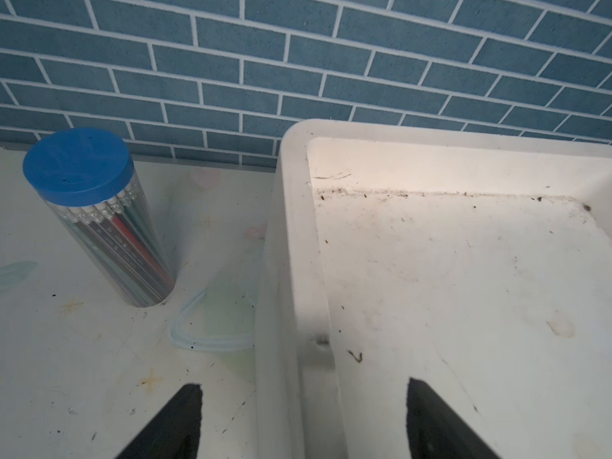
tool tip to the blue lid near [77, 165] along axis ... 146 millimetres
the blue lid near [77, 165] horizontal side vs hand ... left
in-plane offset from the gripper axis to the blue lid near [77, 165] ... left: 170 millimetres; up: 32 millimetres
